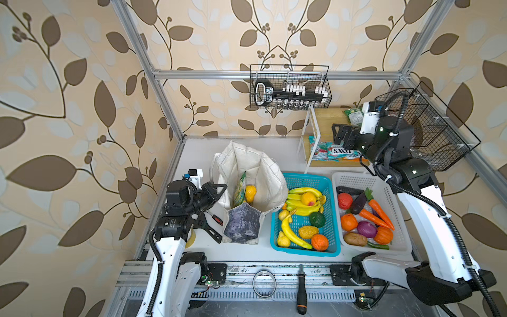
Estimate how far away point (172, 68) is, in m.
0.929
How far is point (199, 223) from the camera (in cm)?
87.9
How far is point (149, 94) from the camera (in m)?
0.948
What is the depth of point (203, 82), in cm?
98.6
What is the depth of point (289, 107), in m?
0.903
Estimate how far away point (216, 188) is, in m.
0.714
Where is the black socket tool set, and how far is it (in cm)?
(291, 97), 84.8 cm
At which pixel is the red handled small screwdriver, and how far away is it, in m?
(215, 217), 0.892 m
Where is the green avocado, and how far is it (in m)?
(317, 219), 0.831 m
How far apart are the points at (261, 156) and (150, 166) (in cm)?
56.5
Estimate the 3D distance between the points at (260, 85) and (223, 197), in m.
0.486
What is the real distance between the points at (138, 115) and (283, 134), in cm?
79.6
